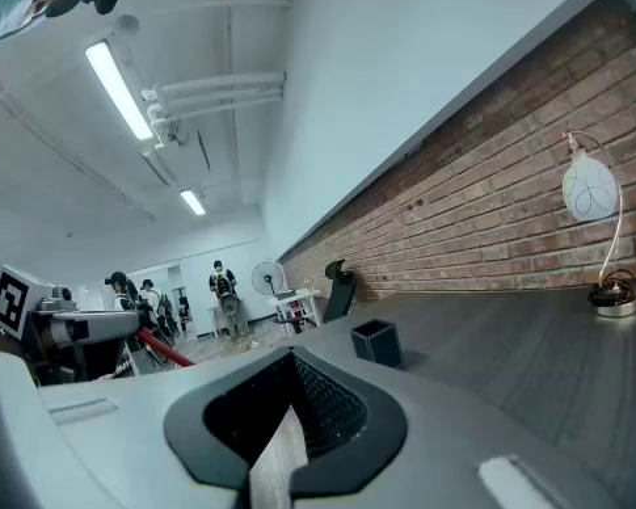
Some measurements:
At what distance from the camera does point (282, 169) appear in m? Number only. 2.28
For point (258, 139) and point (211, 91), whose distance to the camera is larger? point (258, 139)
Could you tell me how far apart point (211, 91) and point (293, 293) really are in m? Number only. 2.33
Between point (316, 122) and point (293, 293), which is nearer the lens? point (316, 122)
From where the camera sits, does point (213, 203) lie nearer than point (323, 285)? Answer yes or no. no
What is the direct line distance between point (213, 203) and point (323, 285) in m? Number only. 3.51
